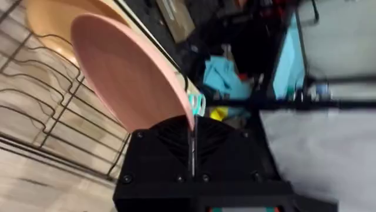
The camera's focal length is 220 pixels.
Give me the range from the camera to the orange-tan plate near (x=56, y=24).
362 mm

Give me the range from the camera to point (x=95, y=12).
344 mm

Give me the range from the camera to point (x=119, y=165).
502 mm

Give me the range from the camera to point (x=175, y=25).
2047 mm

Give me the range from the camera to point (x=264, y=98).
1447 mm

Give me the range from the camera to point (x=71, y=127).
420 mm

